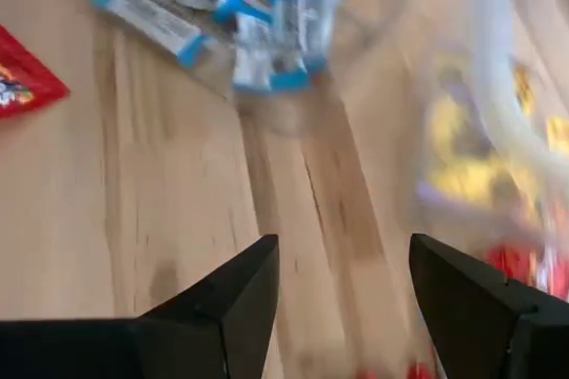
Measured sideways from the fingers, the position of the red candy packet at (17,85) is 22.1 centimeters to the left.
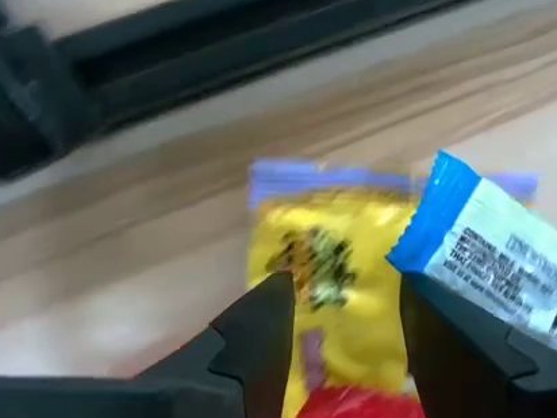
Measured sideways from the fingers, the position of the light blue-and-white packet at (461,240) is 2.6 centimeters to the right.
